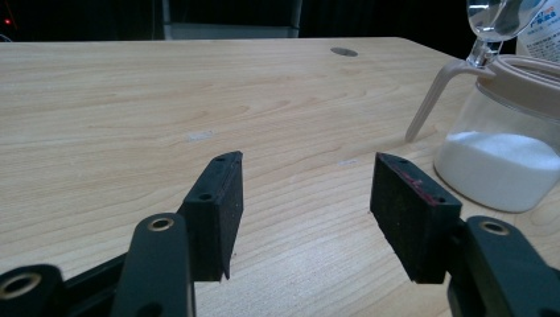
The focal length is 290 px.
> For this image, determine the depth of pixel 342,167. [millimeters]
234
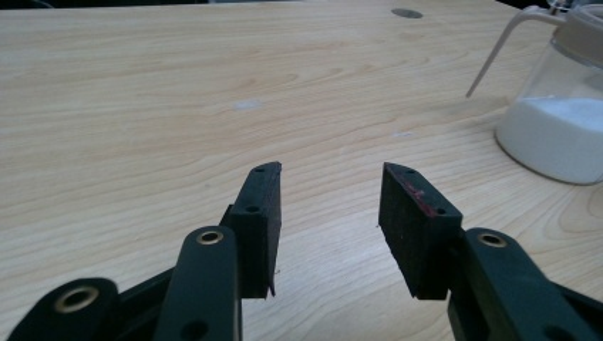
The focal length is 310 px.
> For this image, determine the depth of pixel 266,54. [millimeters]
325
